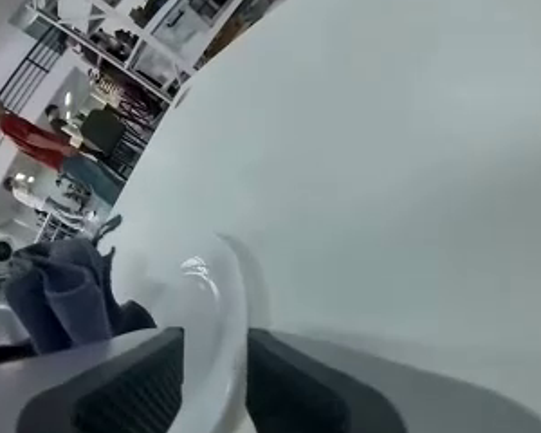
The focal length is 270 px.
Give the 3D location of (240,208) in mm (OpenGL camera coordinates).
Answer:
(-26, 7, -240)

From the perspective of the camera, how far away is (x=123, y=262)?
39.8 centimetres

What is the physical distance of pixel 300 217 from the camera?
0.189m

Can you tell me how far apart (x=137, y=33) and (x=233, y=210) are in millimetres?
1952

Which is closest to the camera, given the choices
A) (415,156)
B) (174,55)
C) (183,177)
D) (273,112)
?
(415,156)

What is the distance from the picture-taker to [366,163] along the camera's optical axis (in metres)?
0.167

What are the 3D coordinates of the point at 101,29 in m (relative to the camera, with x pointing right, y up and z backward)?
(-1.391, 1.626, -1.731)

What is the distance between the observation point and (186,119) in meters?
0.472

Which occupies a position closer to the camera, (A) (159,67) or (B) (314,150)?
(B) (314,150)

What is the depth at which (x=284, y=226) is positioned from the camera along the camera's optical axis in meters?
0.196

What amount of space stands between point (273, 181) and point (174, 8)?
7.097 ft

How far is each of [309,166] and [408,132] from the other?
73 mm

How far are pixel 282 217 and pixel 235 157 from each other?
11.5 centimetres

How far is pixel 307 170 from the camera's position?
202 mm

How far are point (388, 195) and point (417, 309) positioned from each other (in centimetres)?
6.1

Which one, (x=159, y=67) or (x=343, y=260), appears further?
(x=159, y=67)

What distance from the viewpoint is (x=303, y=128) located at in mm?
223

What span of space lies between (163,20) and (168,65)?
1.318 ft

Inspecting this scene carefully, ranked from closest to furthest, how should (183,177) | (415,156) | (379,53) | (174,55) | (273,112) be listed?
(415,156)
(379,53)
(273,112)
(183,177)
(174,55)

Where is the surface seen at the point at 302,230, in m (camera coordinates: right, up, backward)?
(0.021, -0.009, -0.183)

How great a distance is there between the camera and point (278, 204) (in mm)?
209

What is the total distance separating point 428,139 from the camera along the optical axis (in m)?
0.143

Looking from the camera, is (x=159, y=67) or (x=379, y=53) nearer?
(x=379, y=53)
